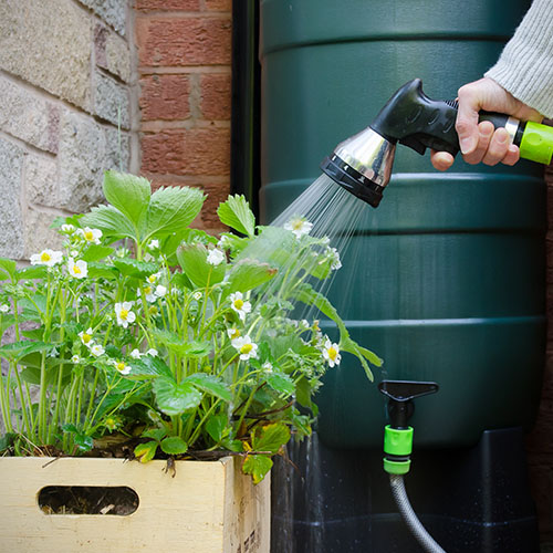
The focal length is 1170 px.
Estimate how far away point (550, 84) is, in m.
1.187
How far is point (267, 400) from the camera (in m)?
1.076
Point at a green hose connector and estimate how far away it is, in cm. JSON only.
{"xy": [397, 449], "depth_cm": 144.9}
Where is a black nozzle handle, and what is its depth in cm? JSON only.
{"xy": [426, 121], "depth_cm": 118.5}
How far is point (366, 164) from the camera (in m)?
1.166
